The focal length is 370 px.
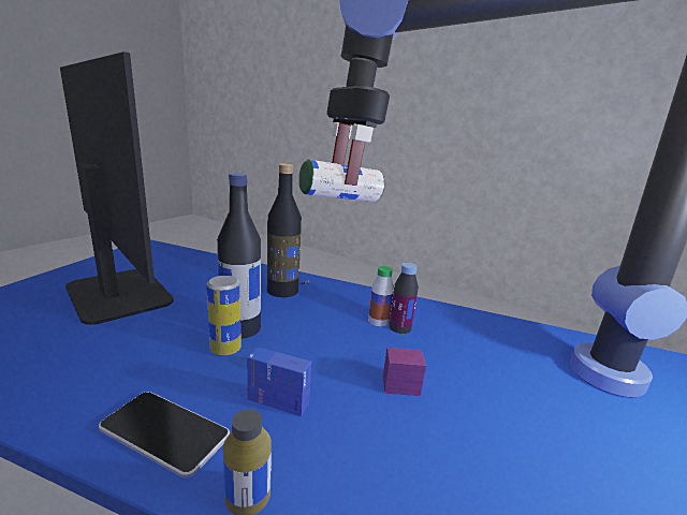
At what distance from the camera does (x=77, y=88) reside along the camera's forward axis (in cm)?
73.0

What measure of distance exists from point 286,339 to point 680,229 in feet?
2.163

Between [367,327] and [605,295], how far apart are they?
43.1cm

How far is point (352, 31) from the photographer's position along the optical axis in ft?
1.679

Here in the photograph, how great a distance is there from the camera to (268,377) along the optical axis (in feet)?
1.719

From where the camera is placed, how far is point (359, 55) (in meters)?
0.516

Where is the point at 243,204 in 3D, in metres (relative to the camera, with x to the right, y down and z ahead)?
(-0.172, -0.091, 0.634)

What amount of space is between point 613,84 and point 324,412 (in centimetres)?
259.9

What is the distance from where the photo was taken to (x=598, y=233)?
2.395m

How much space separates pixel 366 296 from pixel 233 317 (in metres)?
0.374

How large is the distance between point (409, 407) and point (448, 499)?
0.147m

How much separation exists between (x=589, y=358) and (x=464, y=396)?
261 mm

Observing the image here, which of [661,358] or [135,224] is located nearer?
[135,224]

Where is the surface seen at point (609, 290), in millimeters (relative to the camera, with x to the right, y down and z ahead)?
(454, 56, 632)

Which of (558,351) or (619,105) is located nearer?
(558,351)

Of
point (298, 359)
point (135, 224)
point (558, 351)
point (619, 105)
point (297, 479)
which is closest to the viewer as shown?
point (297, 479)

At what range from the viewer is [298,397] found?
519 millimetres

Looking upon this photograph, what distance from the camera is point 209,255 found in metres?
1.077

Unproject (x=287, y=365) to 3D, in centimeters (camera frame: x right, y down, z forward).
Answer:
(-7.9, 15.0, 51.6)

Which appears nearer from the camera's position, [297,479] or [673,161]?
[297,479]

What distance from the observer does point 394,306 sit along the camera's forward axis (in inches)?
29.61

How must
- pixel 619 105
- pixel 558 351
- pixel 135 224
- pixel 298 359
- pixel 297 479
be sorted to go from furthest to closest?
pixel 619 105
pixel 558 351
pixel 135 224
pixel 298 359
pixel 297 479

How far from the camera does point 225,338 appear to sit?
2.064 ft
